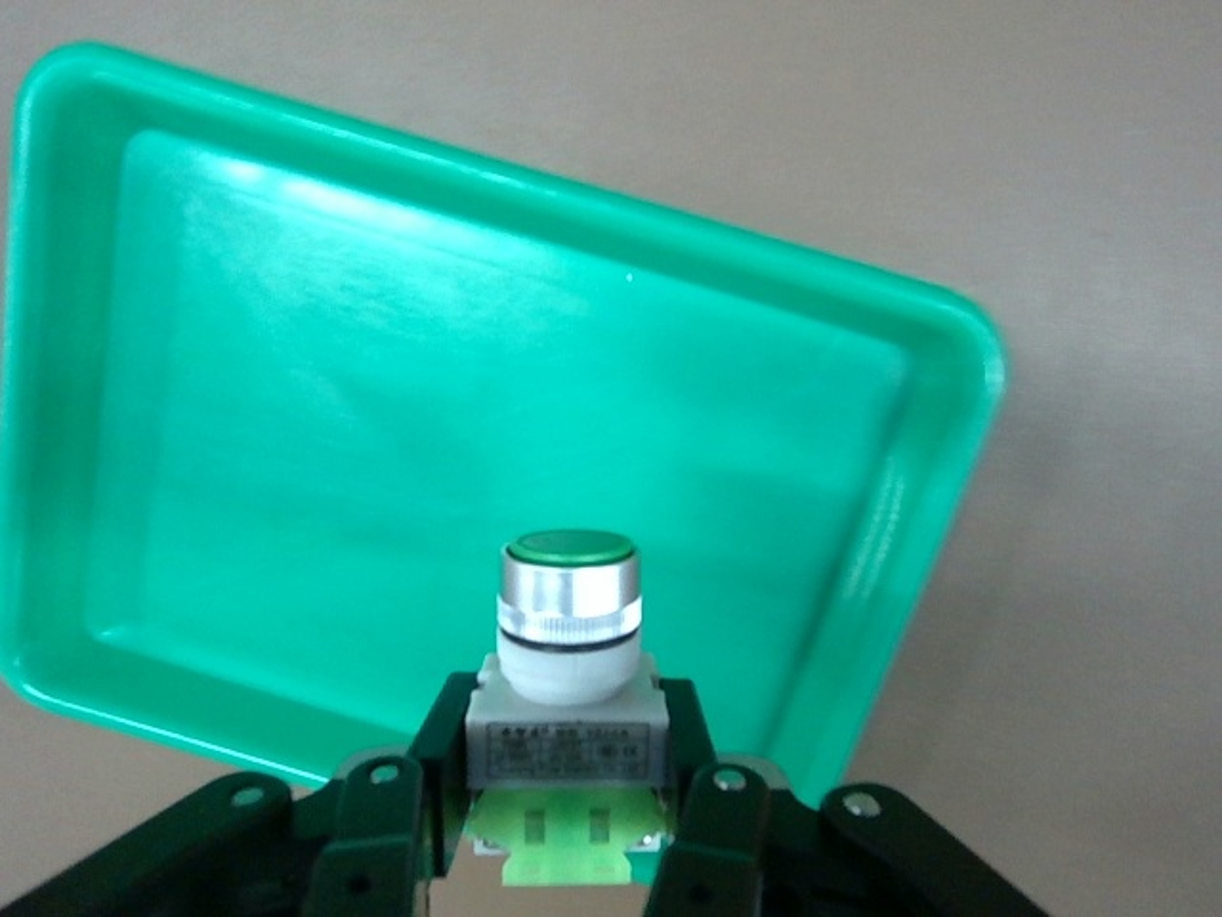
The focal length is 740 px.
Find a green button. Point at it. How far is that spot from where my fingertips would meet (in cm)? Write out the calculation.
Where the fingertips would meet: pixel (570, 746), depth ≈ 16.4 cm
Green button: pixel (569, 545), depth ≈ 14.1 cm
Forward = object depth - fingertip depth = 14.1 - 16.4 = -2.3 cm
Right of the fingertips ≈ 0.1 cm
Down from the fingertips ≈ -4.7 cm
Distance = √(forward² + right² + down²) = √((-2.3)² + 0.1² + (-4.7)²) = 5.2 cm
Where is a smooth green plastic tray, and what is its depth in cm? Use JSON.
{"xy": [325, 354], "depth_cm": 27.8}
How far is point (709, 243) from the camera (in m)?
0.236
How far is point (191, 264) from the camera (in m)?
0.273
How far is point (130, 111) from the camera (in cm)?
25.1
